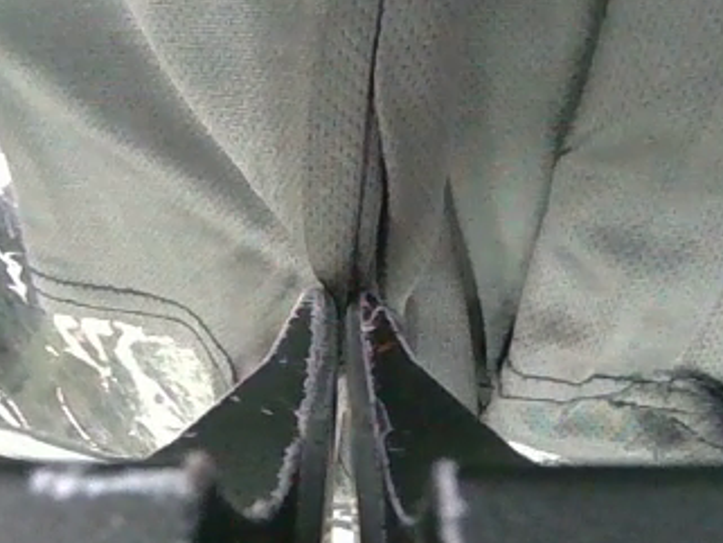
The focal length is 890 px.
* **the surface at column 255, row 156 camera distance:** 6.2in
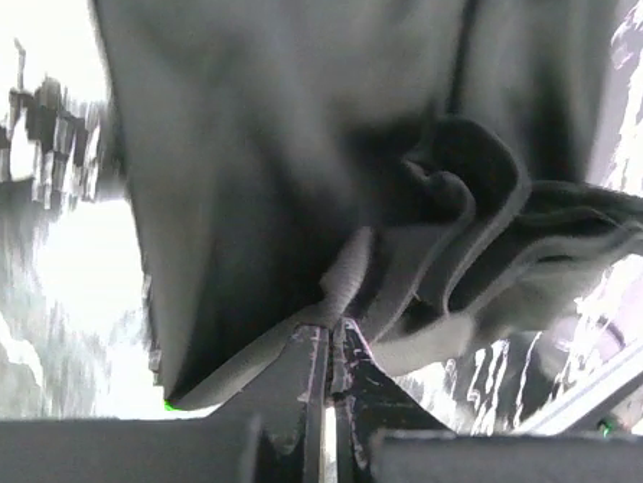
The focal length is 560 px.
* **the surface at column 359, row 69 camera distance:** 7.6in
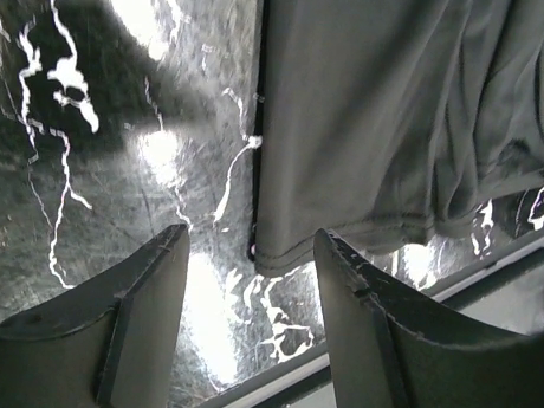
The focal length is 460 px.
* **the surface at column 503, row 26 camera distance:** 9.2in
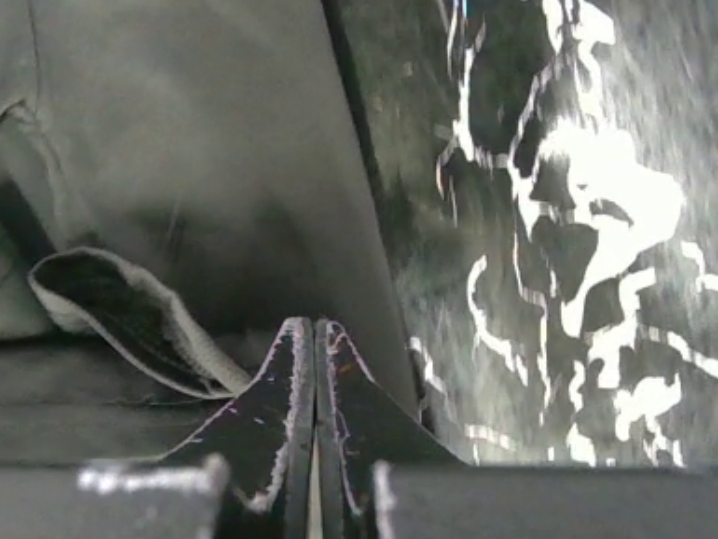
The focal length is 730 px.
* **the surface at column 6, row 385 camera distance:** 8.3in
